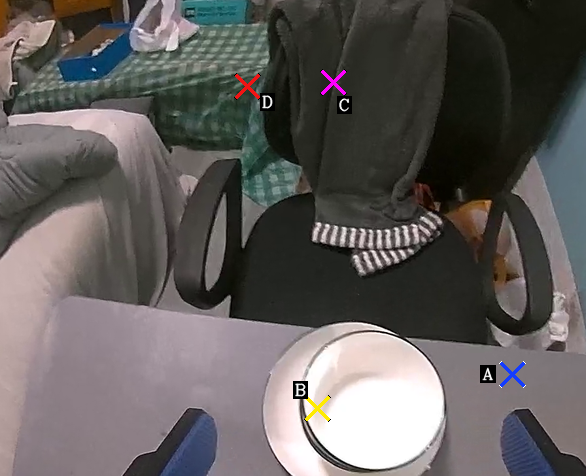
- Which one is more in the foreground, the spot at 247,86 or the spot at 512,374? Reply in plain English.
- Of the spot at 247,86 and the spot at 512,374, the shallower in depth is the spot at 512,374.
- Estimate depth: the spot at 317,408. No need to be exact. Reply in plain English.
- From where the picture was taken, the spot at 317,408 is about 276 mm away.
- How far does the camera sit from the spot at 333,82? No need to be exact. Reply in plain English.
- Seen from the camera, the spot at 333,82 lies at a depth of 662 mm.
